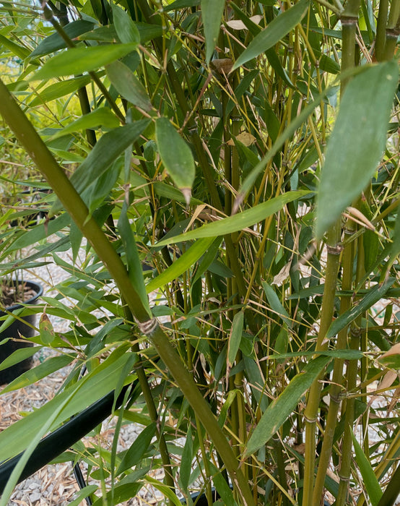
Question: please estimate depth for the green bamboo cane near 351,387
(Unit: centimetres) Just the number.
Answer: 99.5

